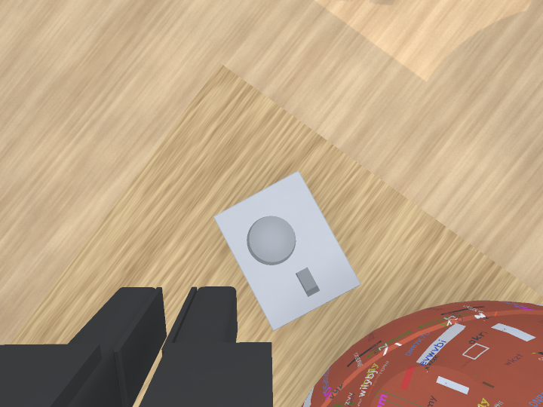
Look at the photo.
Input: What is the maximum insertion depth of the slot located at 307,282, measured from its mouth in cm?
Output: 1 cm
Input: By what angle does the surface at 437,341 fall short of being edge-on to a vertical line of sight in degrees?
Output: 53 degrees
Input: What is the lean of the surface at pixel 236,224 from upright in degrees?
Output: 90 degrees
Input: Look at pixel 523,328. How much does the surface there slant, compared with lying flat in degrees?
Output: 50 degrees
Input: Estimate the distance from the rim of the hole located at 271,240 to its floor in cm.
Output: 1 cm
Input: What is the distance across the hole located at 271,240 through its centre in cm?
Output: 3 cm
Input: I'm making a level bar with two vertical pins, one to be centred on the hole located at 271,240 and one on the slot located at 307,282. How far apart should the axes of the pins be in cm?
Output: 3 cm
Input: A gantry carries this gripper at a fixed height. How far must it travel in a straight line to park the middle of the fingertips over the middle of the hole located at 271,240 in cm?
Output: 3 cm
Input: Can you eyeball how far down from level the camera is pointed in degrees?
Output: 87 degrees
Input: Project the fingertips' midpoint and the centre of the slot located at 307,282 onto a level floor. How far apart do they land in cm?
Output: 5 cm
